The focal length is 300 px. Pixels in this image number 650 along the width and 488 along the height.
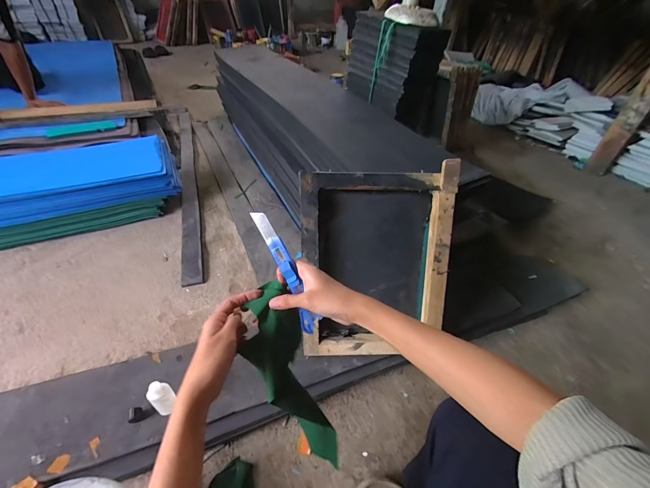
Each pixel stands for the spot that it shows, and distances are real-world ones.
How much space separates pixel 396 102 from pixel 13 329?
126.9 centimetres

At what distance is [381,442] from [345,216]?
0.490m

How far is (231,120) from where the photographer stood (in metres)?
1.813

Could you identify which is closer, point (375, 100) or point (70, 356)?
point (70, 356)

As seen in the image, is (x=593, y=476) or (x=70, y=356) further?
(x=70, y=356)

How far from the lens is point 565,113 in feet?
5.910

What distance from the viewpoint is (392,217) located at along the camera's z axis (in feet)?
2.199

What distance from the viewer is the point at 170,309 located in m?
0.858

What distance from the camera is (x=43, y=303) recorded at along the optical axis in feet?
2.769

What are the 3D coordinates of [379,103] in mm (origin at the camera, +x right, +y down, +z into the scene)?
(188, -488, 1056)

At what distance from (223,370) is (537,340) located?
0.896 meters

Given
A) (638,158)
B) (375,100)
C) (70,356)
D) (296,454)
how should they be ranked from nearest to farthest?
(296,454) < (70,356) < (375,100) < (638,158)

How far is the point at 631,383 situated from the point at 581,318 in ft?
0.613

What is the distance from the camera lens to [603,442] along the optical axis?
8.76 inches

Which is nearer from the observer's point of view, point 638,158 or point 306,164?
point 306,164

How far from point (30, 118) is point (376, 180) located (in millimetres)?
1911

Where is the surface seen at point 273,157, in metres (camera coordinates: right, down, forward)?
(-0.211, -0.353, 1.239)

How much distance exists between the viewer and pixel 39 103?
1656mm

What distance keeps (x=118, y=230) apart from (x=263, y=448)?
2.973 feet

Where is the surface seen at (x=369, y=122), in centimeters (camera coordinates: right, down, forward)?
(14.2, -38.7, 96.5)

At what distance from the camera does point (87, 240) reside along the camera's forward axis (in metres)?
1.047

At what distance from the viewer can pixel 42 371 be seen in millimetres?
709

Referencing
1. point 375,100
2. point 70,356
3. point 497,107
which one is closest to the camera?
point 70,356
